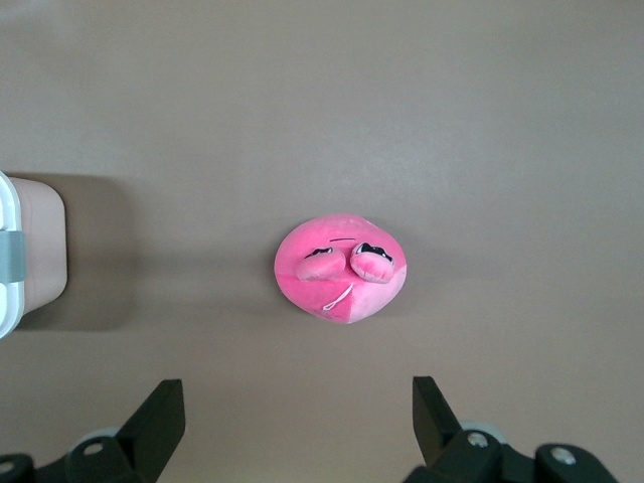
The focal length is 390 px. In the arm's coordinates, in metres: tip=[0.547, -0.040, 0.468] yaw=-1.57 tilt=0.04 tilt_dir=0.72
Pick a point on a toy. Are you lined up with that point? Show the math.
Toy: pixel (340, 267)
Where the gripper would land: (319, 272)
Error right in the picture ~ 0.025 m
Error up in the picture ~ 0.006 m
Picture right, in the arm's axes = (cos(yaw), sin(yaw)) = (cos(-1.57), sin(-1.57)) = (0.001, -1.000)
Picture up, in the arm's axes = (-sin(yaw), cos(yaw)) = (1.000, 0.001)
Move = error right * picture right + error up * picture up = 0.025 * (0.001, -1.000) + 0.006 * (1.000, 0.001) = (0.006, -0.025) m
Target = tip + move = (0.547, -0.040) + (0.006, -0.025) = (0.553, -0.065) m
Distance to move = sqrt(0.006**2 + (-0.025)**2) = 0.026 m
Lined up (within 0.02 m)? 0.026 >= 0.02, so no
